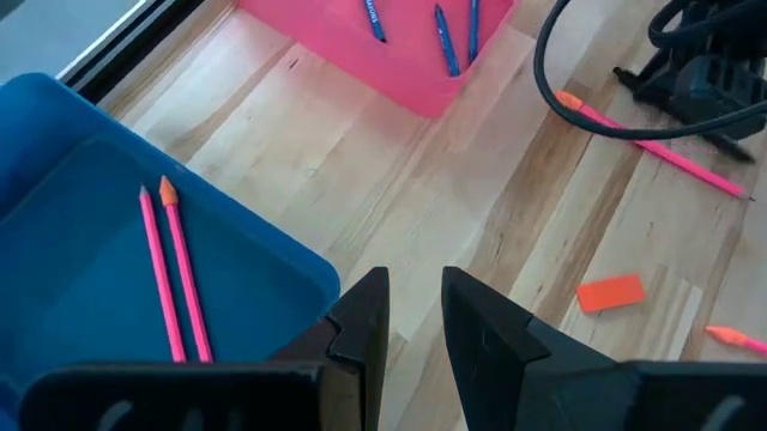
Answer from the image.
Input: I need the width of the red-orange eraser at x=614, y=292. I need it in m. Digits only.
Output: 0.022
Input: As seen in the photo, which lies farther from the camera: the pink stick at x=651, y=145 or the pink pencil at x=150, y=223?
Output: pink stick
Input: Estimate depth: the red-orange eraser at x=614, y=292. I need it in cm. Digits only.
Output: 30.0
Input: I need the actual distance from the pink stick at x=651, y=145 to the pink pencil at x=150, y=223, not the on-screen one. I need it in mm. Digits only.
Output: 416
